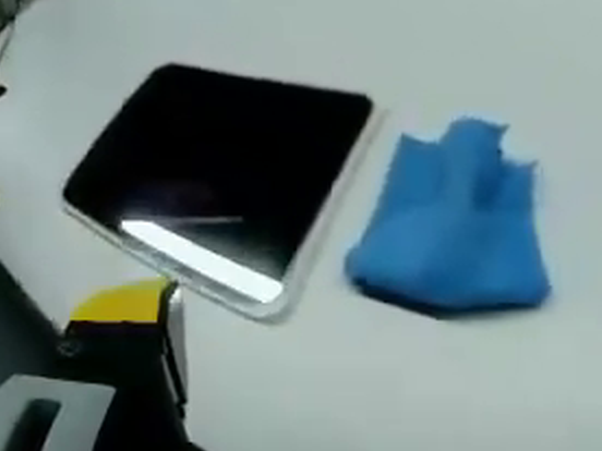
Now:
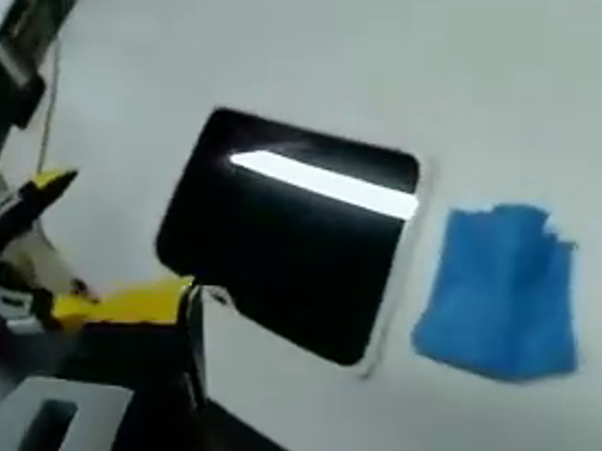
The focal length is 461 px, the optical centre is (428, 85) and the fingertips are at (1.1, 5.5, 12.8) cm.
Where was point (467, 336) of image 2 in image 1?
[413, 260]
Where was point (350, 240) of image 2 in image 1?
[283, 170]
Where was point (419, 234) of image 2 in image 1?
[361, 166]
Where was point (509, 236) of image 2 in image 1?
[464, 151]
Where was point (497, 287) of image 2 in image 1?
[450, 203]
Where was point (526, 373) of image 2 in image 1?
[487, 301]
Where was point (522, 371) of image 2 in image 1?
[482, 298]
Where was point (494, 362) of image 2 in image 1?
[447, 285]
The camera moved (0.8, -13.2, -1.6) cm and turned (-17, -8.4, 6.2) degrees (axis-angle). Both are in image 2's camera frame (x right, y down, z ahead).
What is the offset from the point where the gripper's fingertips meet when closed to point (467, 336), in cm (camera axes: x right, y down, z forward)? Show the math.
Same point in image 1: (413, 260)
Lens distortion: too large to triangulate
Depth by eye ≈ 23.7 cm
Right of the camera ≈ 2.3 cm
Down from the camera ≈ 14.5 cm
From the fingertips = (right, down, depth) - fingertips = (2.3, 14.5, 23.7) - (1.1, 5.5, 12.8) = (1.2, 9.0, 10.9) cm
Between the fingers? no
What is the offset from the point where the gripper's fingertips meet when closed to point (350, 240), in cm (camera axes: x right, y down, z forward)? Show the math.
Same point in image 1: (283, 170)
Lens distortion: small
Corrected for the turn = (283, 170) rotated by (17, 8.4, -6.2) degrees = (358, 42)
Disparity in y = 42 - 240 = -198 px
Pixels from centre = 42 - 85 = -43 px
Depth = (focal length × move down - pixels from centre × move ahead) / disparity = (461 × (-13.2) - (-43) × (-1.6)) / (-198) = (-6085.2 - 68.8) / (-198) = -6154 / (-198) = 31.1 cm
Right of the camera ≈ -5.6 cm
Down from the camera ≈ 11.1 cm
From the fingertips = (right, down, depth) - fingertips = (-5.6, 11.1, 31.1) - (1.1, 5.5, 12.8) = (-6.7, 5.6, 18.3) cm
Between the fingers? no
